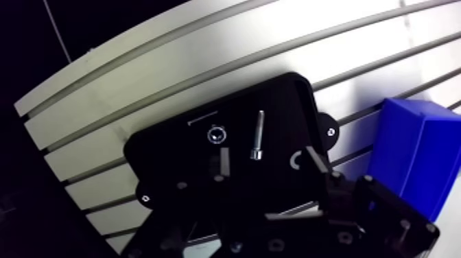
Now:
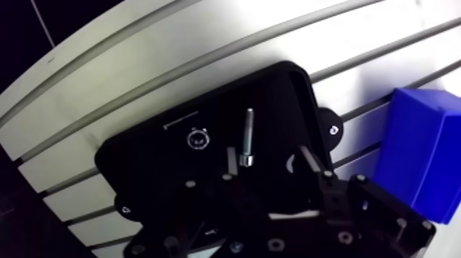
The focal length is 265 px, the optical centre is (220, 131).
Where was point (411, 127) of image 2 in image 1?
[398, 131]
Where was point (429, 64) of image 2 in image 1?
[416, 78]
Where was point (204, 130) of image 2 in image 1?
[222, 127]
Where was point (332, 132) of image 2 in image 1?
[329, 133]
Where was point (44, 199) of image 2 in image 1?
[66, 188]
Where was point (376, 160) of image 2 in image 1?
[368, 160]
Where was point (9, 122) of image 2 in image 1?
[41, 113]
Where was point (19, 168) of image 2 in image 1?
[45, 157]
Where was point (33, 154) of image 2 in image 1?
[61, 145]
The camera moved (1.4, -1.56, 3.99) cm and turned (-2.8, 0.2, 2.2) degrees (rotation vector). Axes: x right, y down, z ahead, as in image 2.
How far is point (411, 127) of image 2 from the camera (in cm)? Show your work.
In image 1: (398, 131)
Lens distortion: too large to triangulate
Depth by eye ~ 19.3 cm
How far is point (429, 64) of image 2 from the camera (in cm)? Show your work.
In image 1: (416, 78)
Lens distortion: too large to triangulate
Depth by eye ~ 20.7 cm
